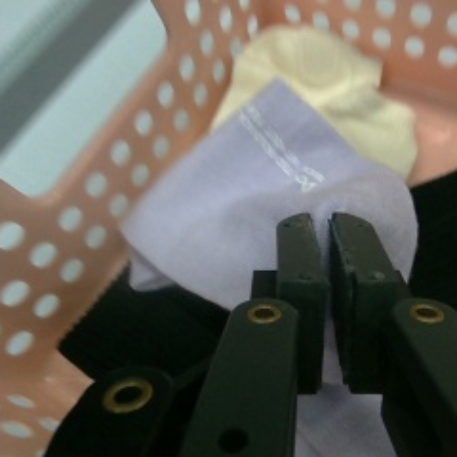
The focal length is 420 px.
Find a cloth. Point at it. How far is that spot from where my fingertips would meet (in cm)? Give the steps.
Where the fingertips would meet: at (321, 252), depth ≈ 11.2 cm
Cloth: at (299, 54), depth ≈ 18.7 cm
Ahead = object depth - fingertip depth = 18.7 - 11.2 = 7.5 cm
Right of the fingertips ≈ -0.4 cm
Down from the fingertips ≈ -8.5 cm
Distance = √(ahead² + right² + down²) = √(7.5² + (-0.4)² + (-8.5)²) = 11.3 cm
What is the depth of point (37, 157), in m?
0.141
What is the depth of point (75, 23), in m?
0.122
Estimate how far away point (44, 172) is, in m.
0.142
